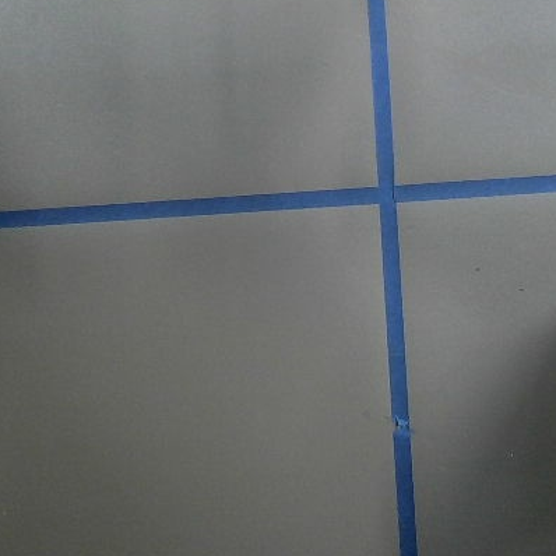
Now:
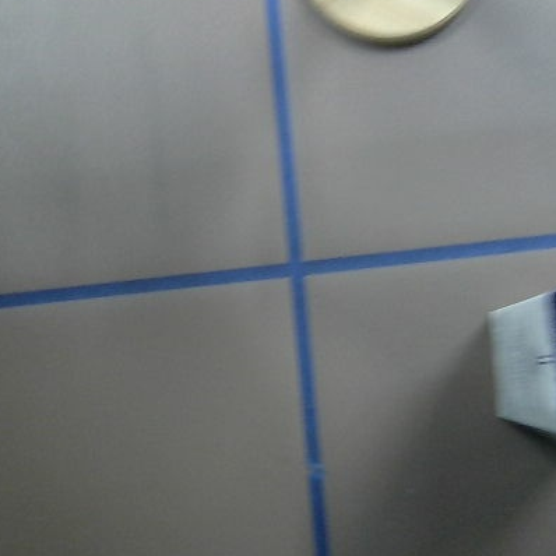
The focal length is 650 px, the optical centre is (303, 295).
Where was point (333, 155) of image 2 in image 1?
[437, 59]
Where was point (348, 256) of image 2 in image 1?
[450, 181]
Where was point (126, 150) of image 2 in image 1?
[188, 43]
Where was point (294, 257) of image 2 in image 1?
[384, 180]
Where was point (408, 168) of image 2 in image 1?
[527, 78]
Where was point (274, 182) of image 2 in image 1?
[365, 89]
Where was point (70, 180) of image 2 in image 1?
[121, 78]
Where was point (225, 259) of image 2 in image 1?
[304, 179]
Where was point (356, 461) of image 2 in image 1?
[449, 420]
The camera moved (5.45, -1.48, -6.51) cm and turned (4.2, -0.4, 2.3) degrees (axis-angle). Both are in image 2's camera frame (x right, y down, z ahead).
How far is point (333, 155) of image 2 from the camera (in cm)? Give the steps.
Same point in image 1: (437, 59)
Lens distortion: small
Without the rotation = (437, 59) rotated by (-4.2, 0.4, -2.3) degrees = (430, 106)
Parallax in x = 430 - 333 = 97 px
Pixels from centre = 430 - 303 = 127 px
Depth = (focal length * move right - pixels from centre * move ahead) / parallax = (650 * 5.45 - 127 * (-6.51)) / 97 = (3542.5 - (-826.77)) / 97 = 4369.27 / 97 = 45.0 cm
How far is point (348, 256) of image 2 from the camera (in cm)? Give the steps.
Same point in image 1: (450, 181)
Lens distortion: small
Without the rotation = (450, 181) rotated by (-4.2, 0.4, -2.3) degrees = (450, 224)
Parallax in x = 450 - 348 = 102 px
Pixels from centre = 450 - 303 = 147 px
Depth = (focal length * move right - pixels from centre * move ahead) / parallax = (650 * 5.45 - 147 * (-6.51)) / 102 = (3542.5 - (-956.97)) / 102 = 4499.47 / 102 = 44.1 cm
